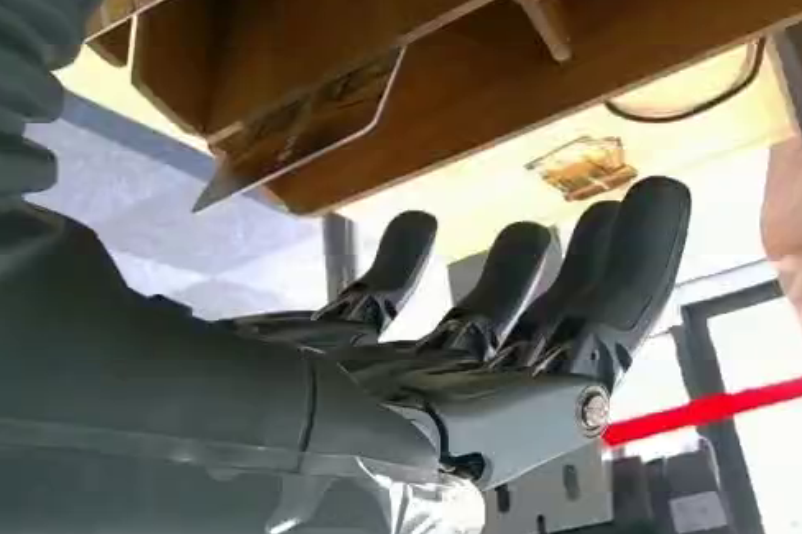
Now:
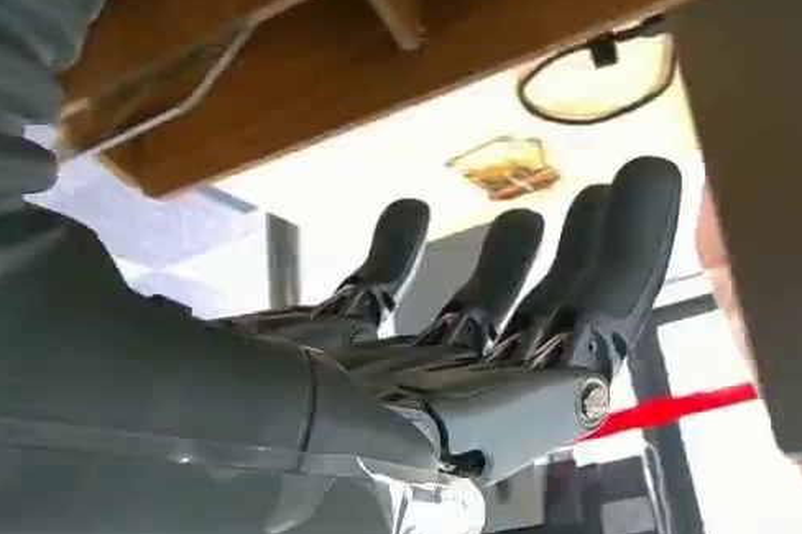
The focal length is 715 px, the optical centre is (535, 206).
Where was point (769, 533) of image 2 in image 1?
out of view
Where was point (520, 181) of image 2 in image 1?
[597, 180]
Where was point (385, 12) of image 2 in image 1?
[541, 26]
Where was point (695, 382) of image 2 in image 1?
[751, 376]
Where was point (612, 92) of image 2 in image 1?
[693, 90]
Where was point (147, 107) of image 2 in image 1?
[319, 129]
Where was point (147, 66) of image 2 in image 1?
[304, 87]
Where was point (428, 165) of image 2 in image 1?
[509, 168]
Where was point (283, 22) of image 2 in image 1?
[419, 37]
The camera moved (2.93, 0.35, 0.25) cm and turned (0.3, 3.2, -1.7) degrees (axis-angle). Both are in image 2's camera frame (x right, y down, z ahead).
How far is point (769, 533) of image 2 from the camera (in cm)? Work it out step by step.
Match in image 1: out of view, so can't triangulate
Estimated depth ≈ 303.2 cm
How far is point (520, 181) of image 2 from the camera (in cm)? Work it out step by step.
Match in image 1: (597, 180)
Lens distortion: small
Without the rotation = (597, 180) rotated by (-0.3, -3.2, 1.7) degrees = (558, 185)
Parallax in x = 558 − 520 = 38 px
Pixels from centre = 558 − 535 = 23 px
Depth = (focal length × move right − pixels from centre × move ahead) / parallax = (715 × 2.93 − 23 × 0.25) / 38 = (2094.95 − 5.75) / 38 = 2089.2 / 38 = 55.0 cm
